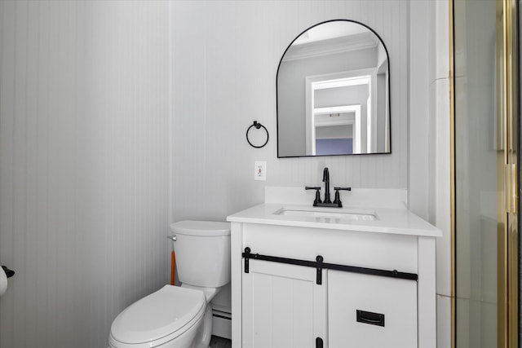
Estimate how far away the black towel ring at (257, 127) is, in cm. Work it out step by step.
Edge pixels: (256, 120), (256, 148)
Actual span ≈ 18.6 cm
Apparent span = 148 - 120 = 28 px
Focal length ≈ 250 px
Depth = focal length * actual span / apparent span = 250 * 18.6 / 28 = 166.1 cm
